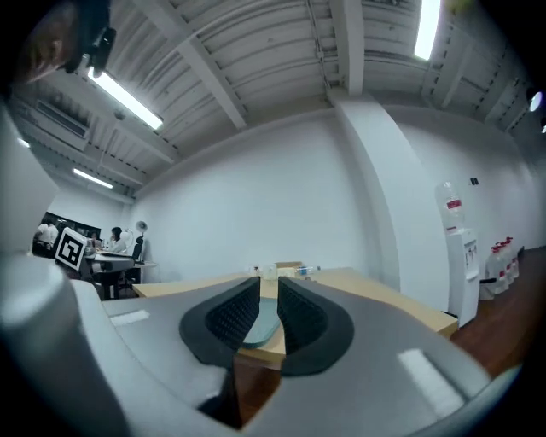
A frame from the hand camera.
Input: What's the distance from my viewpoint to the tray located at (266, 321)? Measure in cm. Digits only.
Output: 26.6
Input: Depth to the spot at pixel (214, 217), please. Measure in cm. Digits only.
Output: 157.4
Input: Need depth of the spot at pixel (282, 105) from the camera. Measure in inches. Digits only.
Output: 61.1
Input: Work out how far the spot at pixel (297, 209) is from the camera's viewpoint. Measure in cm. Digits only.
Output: 120.6
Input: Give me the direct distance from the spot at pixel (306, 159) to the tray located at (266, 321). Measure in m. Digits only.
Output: 1.413
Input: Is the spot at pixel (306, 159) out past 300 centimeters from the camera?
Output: No.
